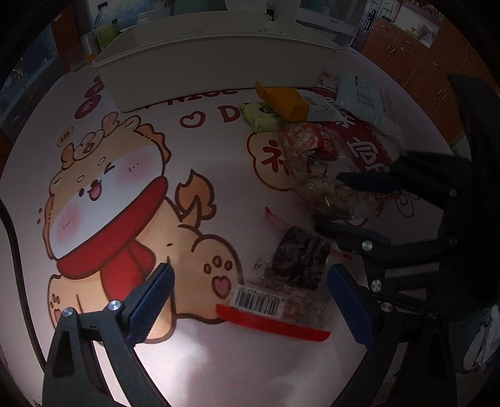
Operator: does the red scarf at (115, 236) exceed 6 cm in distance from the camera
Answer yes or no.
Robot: yes
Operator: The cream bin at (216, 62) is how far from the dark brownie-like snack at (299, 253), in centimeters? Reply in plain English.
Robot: Taking depth into account, the dark brownie-like snack at (299, 253) and the cream bin at (216, 62) are 21.7 cm apart.
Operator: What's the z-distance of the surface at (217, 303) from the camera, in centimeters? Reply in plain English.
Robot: Relative to the camera, the surface at (217, 303) sits at a depth of 12.5 cm.
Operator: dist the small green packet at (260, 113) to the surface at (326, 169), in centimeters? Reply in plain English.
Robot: The direct distance between the small green packet at (260, 113) and the surface at (326, 169) works out to 8.7 cm.
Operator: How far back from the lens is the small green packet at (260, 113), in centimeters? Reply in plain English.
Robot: From where the picture was taken, the small green packet at (260, 113) is about 18.0 cm away.
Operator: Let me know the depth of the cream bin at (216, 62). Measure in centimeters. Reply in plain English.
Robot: The cream bin at (216, 62) lies at roughly 17.0 cm from the camera.
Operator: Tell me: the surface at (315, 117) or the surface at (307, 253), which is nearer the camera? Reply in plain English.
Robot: Looking at the surface at (315, 117) and the surface at (307, 253), what sits nearer the lens is the surface at (307, 253).
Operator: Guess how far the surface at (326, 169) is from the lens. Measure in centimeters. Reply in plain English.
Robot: The surface at (326, 169) lies at roughly 16.2 cm from the camera.
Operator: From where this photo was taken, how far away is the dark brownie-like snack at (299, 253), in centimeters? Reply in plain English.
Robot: In camera coordinates, the dark brownie-like snack at (299, 253) has a depth of 12.7 cm.
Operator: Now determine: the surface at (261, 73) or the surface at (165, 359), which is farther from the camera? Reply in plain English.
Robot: In this photo, of the surface at (261, 73) and the surface at (165, 359), the more distant one is the surface at (261, 73).
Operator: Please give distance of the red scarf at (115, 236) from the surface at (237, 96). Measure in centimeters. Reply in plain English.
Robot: The red scarf at (115, 236) and the surface at (237, 96) are 21.1 cm apart.
